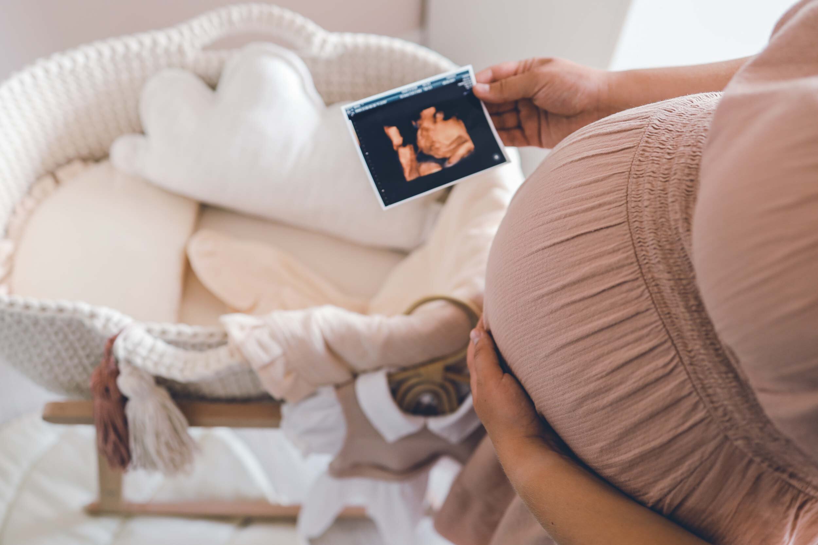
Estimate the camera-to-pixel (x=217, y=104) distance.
0.898 metres
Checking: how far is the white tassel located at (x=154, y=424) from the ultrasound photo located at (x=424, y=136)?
0.410 metres
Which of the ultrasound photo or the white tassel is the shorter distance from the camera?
the ultrasound photo
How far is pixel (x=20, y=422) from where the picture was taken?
1.056 metres
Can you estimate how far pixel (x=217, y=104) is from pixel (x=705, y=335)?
0.688 metres
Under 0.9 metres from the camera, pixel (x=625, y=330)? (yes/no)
yes
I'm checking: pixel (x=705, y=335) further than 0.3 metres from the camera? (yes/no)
yes
